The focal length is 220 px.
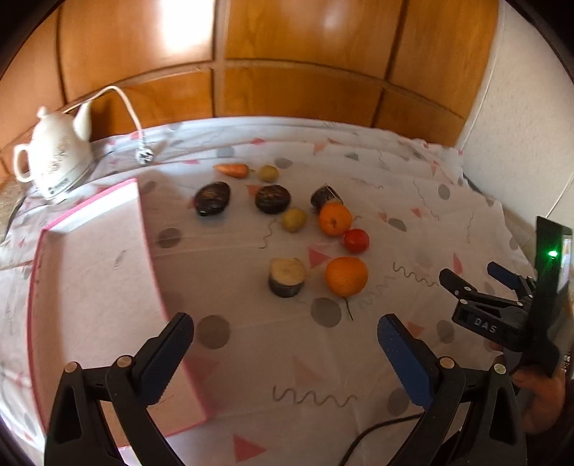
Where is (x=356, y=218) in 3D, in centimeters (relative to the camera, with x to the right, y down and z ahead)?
(9.6, -4.3, 28.8)

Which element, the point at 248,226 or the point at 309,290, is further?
the point at 248,226

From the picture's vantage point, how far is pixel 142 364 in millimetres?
61

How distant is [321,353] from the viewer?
0.564 ft

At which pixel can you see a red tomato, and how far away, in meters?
(357, 241), 0.238 meters

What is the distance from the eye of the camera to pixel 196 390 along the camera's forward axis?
0.449ft

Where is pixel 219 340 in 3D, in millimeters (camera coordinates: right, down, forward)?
(-55, 76, 168)

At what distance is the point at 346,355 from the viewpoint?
0.17 m

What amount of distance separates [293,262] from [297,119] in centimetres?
37.7

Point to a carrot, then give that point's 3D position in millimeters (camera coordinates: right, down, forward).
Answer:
(232,170), at (-77, -117, 303)

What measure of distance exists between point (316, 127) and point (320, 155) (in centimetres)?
13.3

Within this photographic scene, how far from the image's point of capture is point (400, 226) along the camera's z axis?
0.29 metres

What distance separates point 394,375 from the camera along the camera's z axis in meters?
0.16

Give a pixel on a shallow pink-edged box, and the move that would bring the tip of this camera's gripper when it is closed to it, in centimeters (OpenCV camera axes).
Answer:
(96, 286), offset (-20.3, 0.5, 4.0)

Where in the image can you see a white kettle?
(53,158)

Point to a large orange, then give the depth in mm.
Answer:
(346, 275), 192 mm

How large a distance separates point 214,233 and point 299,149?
8.63 inches

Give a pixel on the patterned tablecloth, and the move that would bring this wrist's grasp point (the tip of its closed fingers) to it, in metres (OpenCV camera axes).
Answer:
(323, 358), offset (0.033, 0.057, 0.039)

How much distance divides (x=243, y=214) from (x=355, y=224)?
0.14 meters

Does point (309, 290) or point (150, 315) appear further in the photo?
point (309, 290)

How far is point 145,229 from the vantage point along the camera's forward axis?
0.23 m

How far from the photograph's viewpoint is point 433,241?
0.928 ft

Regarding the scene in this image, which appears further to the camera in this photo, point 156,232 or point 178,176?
point 178,176
